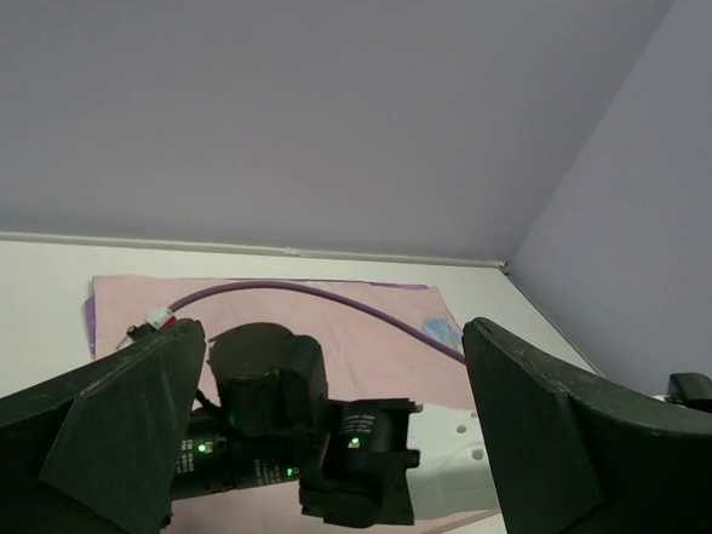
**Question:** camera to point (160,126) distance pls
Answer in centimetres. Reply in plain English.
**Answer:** From where the picture was taken, point (160,126) is about 64.2 centimetres away.

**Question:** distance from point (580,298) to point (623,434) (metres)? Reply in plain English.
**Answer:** The estimated distance from point (623,434) to point (580,298) is 0.996 metres.

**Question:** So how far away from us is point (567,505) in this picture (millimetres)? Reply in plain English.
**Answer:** Relative to the camera, point (567,505) sits at a depth of 80 millimetres.

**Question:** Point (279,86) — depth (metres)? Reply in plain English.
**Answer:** Point (279,86) lies at roughly 0.665 metres from the camera.

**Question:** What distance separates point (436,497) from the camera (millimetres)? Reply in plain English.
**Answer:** Point (436,497) appears at a camera distance of 302 millimetres.

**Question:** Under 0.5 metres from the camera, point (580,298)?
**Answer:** no

